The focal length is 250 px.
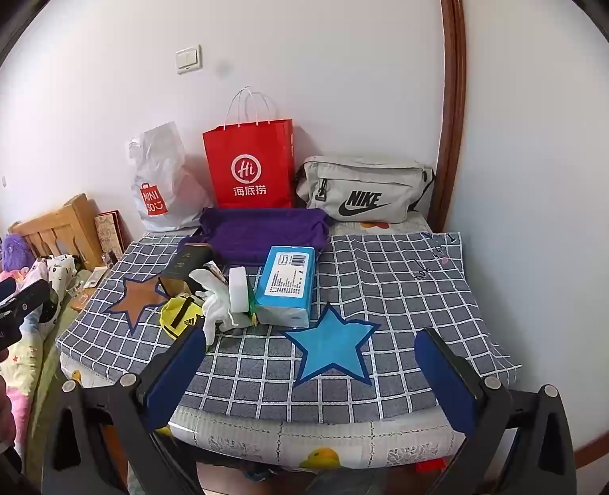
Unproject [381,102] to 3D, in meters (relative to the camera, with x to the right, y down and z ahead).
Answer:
(0.227, -0.440, 0.621)

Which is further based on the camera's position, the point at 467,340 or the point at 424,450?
the point at 467,340

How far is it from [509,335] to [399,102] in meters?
0.707

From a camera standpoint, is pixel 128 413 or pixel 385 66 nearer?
pixel 128 413

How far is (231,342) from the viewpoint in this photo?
1.248 feet

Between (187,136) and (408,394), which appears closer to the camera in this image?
(408,394)

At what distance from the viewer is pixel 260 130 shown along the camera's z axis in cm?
57.7

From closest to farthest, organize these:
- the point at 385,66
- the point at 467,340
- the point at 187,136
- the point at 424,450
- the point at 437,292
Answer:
the point at 424,450, the point at 467,340, the point at 437,292, the point at 385,66, the point at 187,136

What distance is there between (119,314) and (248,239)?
38.1 centimetres

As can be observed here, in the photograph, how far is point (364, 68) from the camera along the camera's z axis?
1.850 feet

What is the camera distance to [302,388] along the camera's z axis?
0.312 metres

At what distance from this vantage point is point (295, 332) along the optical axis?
1.303 feet

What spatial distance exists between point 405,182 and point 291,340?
518 mm

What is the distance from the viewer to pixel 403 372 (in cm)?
32.0

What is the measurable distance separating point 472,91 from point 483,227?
40.5cm

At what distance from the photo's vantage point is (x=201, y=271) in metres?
0.423

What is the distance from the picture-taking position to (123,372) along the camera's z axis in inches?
12.22

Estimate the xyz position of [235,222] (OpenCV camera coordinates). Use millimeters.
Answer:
(-202, -73, 699)

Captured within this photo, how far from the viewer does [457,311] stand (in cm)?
40.0

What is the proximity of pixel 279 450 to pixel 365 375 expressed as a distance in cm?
16.9

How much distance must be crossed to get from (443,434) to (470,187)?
644 mm

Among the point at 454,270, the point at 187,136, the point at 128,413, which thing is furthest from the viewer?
the point at 187,136

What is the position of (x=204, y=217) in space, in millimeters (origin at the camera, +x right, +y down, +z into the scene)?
(-284, -87, 658)
